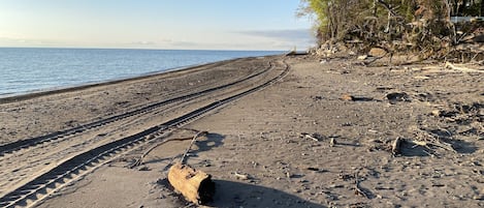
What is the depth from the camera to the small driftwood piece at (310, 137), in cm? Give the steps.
Edge pixels: (300, 134), (320, 140)
True size across the line of sight ~ 37.1 cm
Apparent size = sqrt((320 - 300)**2 + (140 - 134)**2) = 21 px
Focal length ~ 430 px
Distance from the camera = focal length * true size / apparent size = 430 * 37.1 / 21 = 759.7 cm
